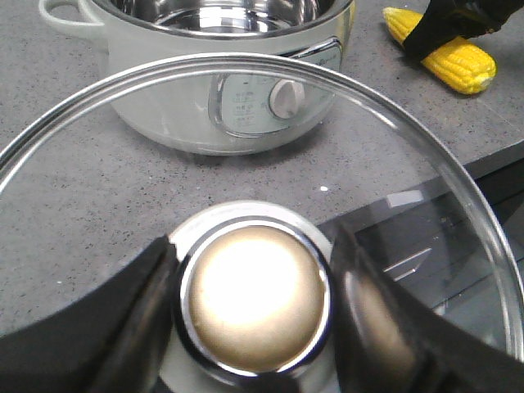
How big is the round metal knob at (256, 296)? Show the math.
Real size ≈ 3.7 cm
Endpoints: (256, 225), (256, 372)
Apparent size = 372 - 225 = 147 px
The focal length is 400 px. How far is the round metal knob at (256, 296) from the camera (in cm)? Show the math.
Depth = focal length × real size / apparent size = 400 × 3.7 / 147 = 10.1 cm
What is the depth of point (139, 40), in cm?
29.6
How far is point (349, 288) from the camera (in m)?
0.102
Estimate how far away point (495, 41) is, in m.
0.573
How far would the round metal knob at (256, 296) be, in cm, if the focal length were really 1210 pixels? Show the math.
Depth = focal length × real size / apparent size = 1210 × 3.7 / 147 = 30.5 cm
